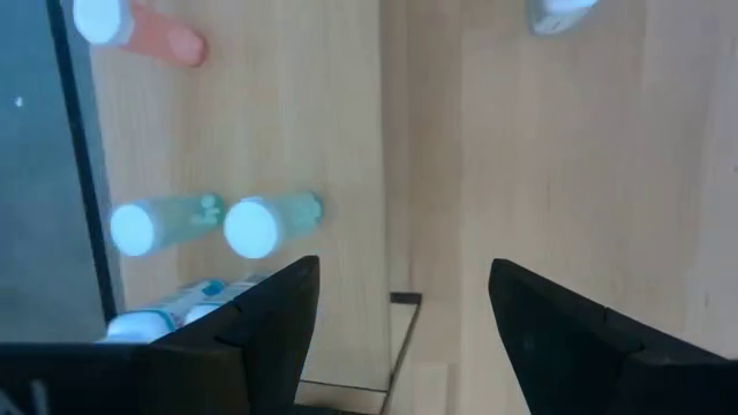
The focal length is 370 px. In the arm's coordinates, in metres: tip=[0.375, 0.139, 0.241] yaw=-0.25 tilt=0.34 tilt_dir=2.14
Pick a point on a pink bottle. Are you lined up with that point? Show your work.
Pink bottle: at (140, 28)
Spot straight below the gripper: (452, 200)
Gap right in the image ≈ -0.140 m
Gap up in the image ≈ 0.098 m
Image right, in the arm's axes = (cos(yaw), sin(yaw)) = (cos(-0.25), sin(-0.25)) = (0.969, -0.247)
Image up, in the arm's axes = (-sin(yaw), cos(yaw)) = (0.247, 0.969)
Move = gap right * image right + gap up * image up = -0.140 * (0.969, -0.247) + 0.098 * (0.247, 0.969) = (-0.111, 0.130) m
Target = tip + move = (0.375, 0.139) + (-0.111, 0.130) = (0.264, 0.269) m
Length of the move = sqrt((-0.111)^2 + 0.130^2) = 0.171 m
Lined up (within 0.02 m)? 0.171 >= 0.02, so no
